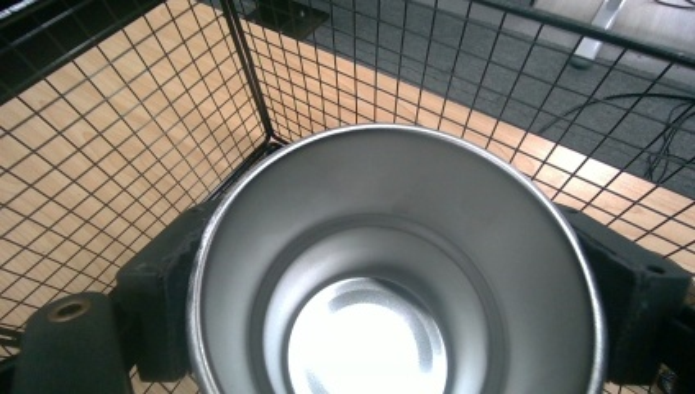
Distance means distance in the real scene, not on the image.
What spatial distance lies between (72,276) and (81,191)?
7.8 centimetres

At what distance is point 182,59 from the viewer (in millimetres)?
381

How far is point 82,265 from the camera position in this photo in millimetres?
254

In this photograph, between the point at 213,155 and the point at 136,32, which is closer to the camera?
the point at 213,155

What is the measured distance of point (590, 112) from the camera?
112.4 centimetres

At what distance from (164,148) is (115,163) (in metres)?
0.044

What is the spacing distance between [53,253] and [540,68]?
1.453m

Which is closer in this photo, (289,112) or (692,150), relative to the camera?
(289,112)

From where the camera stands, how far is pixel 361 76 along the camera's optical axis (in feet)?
1.125

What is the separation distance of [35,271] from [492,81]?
129.8 centimetres

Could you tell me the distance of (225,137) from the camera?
310 mm

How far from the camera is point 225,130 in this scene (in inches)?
12.36

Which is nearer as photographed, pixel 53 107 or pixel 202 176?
pixel 202 176

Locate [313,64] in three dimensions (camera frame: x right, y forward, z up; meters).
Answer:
(-0.033, 0.355, 0.131)

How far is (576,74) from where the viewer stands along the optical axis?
125.0 cm

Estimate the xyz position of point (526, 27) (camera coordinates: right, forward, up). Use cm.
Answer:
(70.8, 139.2, 66.6)

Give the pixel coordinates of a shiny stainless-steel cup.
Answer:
(394, 271)

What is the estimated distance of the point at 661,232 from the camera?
9.62 inches
